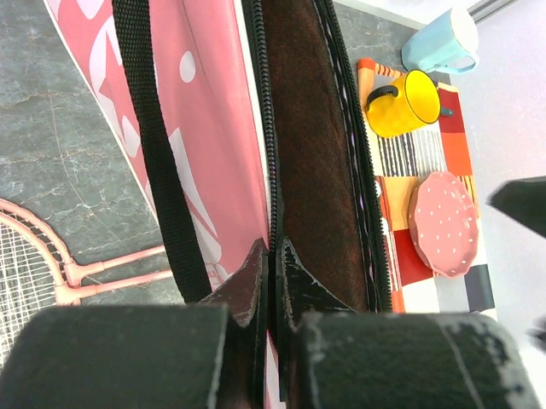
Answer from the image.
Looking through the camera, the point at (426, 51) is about 0.59 meters away.
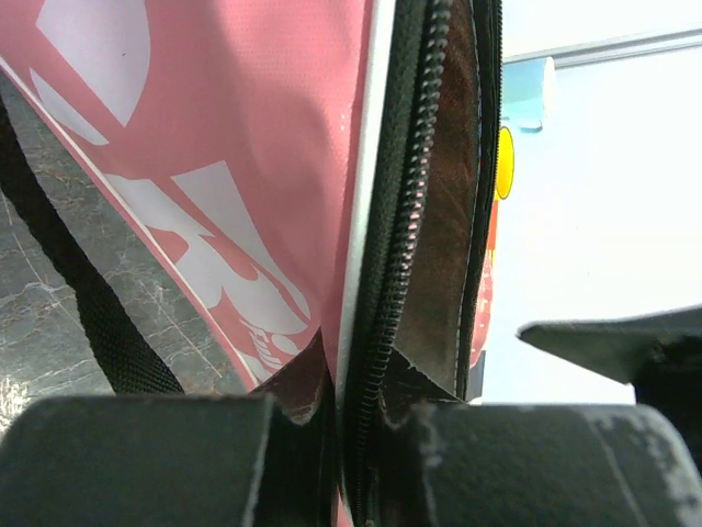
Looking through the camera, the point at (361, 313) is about 0.08 meters away.
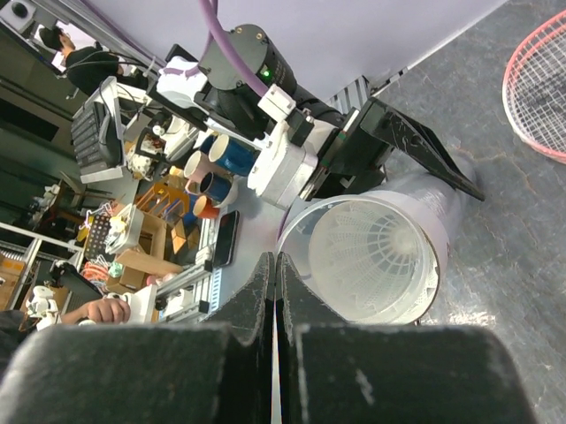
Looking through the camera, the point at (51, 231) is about 4.52 meters away.
